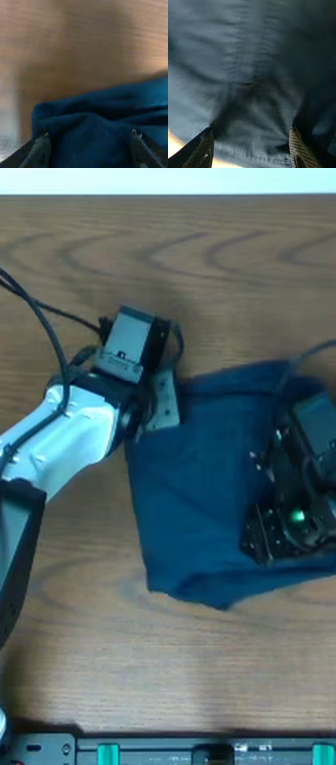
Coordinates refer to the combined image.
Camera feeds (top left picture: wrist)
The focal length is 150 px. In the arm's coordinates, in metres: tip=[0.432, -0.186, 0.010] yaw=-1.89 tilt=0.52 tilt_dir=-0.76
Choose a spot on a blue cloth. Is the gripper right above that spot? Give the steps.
Blue cloth: at (164, 107)
Where the gripper would land: (85, 133)
Error right in the picture ≈ 0.064 m
Error up in the picture ≈ 0.017 m
Picture right, in the arm's axes = (cos(yaw), sin(yaw)) = (cos(-1.89), sin(-1.89)) = (-0.314, -0.949)
Picture up, in the arm's axes = (-sin(yaw), cos(yaw)) = (0.949, -0.314)
Move = error right * picture right + error up * picture up = 0.064 * (-0.314, -0.949) + 0.017 * (0.949, -0.314) = (-0.004, -0.066) m
Goal = tip + move = (0.432, -0.186) + (-0.004, -0.066) = (0.428, -0.252) m
Length of the move = sqrt((-0.004)^2 + (-0.066)^2) = 0.066 m
Lined up (within 0.02 m)? 0.066 >= 0.02, so no
